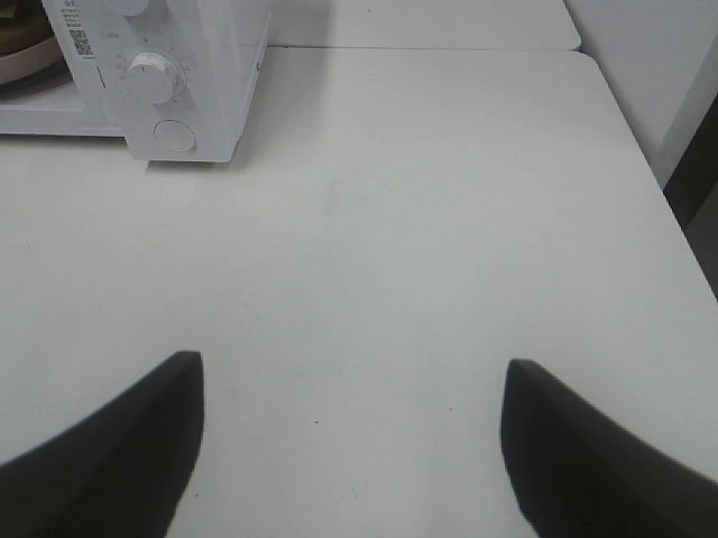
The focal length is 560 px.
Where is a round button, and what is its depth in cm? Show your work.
Location: (173, 133)
Edge pixels: (155, 136), (194, 136)
Size in pixels = 194 − 155 = 39 px
Physical size ≈ 3.5 cm
Distance from the camera = focal length × physical size ÷ size in pixels = 560 × 3.5 ÷ 39 = 50.3 cm
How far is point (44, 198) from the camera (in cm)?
51.5
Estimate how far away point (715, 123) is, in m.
0.505
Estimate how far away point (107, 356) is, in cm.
40.3
